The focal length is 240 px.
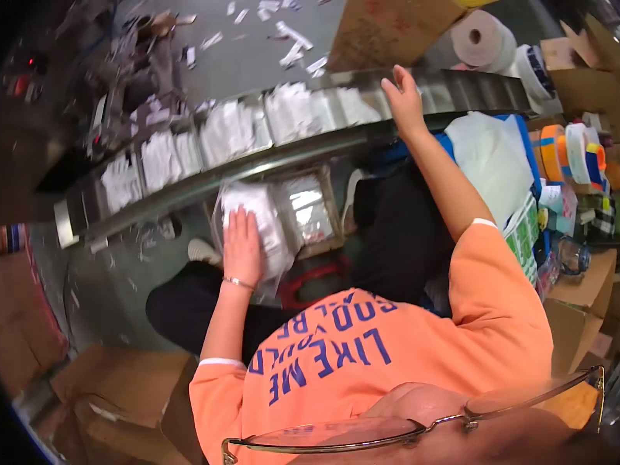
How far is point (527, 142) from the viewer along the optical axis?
458mm

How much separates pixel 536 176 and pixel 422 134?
0.562 m

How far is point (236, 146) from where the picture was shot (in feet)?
1.425

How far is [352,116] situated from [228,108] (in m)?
0.286

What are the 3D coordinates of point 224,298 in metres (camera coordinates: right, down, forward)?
(-0.140, 0.107, 0.361)

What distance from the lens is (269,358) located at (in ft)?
1.015

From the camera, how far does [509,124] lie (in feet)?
1.422

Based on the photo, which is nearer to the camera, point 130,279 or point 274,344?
point 274,344

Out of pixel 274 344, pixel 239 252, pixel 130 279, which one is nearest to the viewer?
pixel 274 344

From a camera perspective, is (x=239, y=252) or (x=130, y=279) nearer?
(x=239, y=252)

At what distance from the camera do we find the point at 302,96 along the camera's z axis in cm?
41.9

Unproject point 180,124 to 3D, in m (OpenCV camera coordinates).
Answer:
(-0.289, -0.231, 0.427)

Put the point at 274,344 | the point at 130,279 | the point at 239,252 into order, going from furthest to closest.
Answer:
the point at 130,279, the point at 239,252, the point at 274,344

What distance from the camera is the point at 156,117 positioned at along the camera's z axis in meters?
0.595

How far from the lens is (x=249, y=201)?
46.1 centimetres

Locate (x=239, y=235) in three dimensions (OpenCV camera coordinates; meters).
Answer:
(-0.128, 0.005, 0.418)

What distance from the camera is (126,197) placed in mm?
419

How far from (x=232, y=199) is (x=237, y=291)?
189 mm

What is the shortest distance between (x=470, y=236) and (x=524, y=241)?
0.406 m

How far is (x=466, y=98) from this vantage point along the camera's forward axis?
0.543 metres

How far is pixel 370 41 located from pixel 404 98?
411mm

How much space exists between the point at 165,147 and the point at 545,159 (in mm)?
1101

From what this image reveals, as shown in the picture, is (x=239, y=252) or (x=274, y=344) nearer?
(x=274, y=344)
